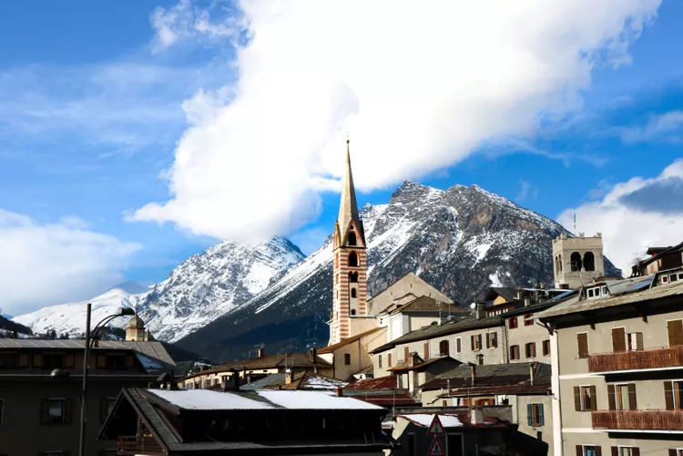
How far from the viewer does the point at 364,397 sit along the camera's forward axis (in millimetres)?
79750

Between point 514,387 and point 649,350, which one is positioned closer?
point 649,350

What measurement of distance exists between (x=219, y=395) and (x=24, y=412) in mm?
20673

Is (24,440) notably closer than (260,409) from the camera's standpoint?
No

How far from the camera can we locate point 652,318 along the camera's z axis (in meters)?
52.1

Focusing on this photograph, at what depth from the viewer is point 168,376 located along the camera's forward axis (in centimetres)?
5253

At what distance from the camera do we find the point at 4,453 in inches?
2404

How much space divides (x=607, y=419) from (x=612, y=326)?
5.72 meters

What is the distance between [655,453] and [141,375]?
3658 cm

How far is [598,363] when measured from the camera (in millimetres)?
54344

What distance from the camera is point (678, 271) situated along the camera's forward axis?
2143 inches

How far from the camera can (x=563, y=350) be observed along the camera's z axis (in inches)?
2344

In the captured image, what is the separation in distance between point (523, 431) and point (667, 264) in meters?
22.0

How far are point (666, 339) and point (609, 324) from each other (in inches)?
192

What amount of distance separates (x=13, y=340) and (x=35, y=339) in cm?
183

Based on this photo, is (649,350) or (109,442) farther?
(109,442)

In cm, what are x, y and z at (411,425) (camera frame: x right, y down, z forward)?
(456, 1289, 5812)

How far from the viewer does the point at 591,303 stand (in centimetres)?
5750

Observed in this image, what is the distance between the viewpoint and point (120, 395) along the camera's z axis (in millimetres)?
47594

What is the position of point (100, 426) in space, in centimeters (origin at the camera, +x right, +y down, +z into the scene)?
(-1748, 1437, 6450)

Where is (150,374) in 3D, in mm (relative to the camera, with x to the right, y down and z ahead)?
(-14702, 11264, 68500)
